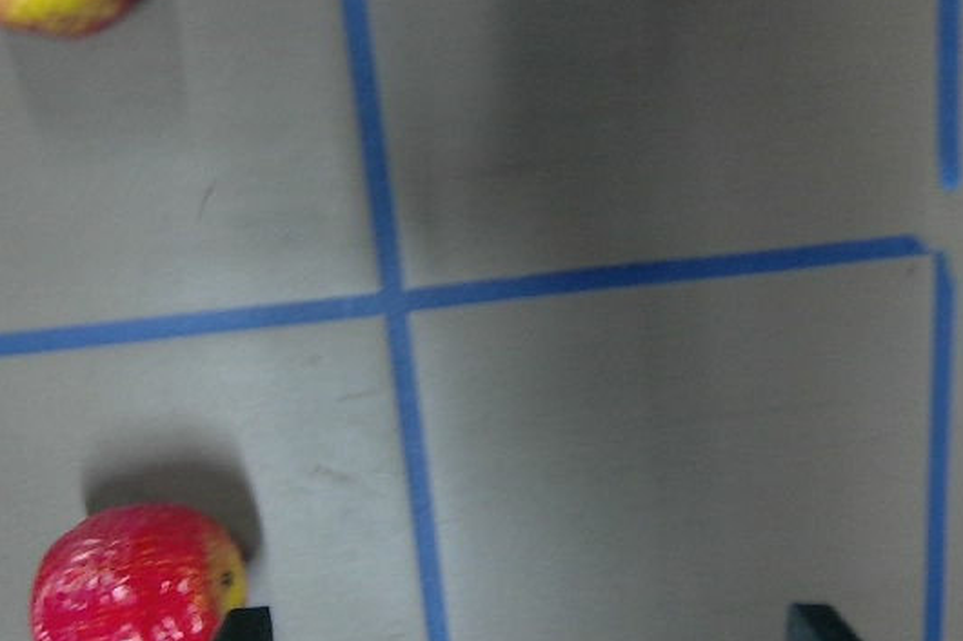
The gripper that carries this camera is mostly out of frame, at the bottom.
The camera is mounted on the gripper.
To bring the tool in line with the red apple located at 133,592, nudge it left.
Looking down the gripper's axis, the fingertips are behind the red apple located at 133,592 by 16.0 centimeters.
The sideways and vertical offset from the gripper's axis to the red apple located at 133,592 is 14.2 centimeters to the left and 6.7 centimeters down.
